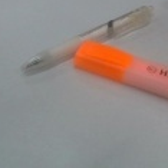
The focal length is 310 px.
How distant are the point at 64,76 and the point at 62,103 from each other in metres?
0.03

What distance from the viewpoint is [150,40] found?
27.6 centimetres

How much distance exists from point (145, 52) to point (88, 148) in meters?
0.11

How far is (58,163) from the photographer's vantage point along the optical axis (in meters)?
0.18

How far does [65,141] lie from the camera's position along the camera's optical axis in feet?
0.64

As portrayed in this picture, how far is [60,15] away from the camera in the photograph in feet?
0.95

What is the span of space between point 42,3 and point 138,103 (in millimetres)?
146

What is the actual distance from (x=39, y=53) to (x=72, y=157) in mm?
85

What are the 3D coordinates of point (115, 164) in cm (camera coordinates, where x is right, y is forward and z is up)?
(1.8, 18.7, -4.7)

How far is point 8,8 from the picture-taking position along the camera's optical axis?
291 mm

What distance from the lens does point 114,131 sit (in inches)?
8.03

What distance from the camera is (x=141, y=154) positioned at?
0.19 m

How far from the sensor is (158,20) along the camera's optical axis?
0.30 meters

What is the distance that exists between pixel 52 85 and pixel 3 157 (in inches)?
2.56

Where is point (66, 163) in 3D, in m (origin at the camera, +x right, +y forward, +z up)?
(-0.010, 0.185, -0.046)

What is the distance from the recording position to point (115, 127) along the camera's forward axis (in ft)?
0.68

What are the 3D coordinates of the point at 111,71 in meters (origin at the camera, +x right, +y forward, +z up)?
(0.020, 0.229, 0.010)

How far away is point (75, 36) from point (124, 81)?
0.06m
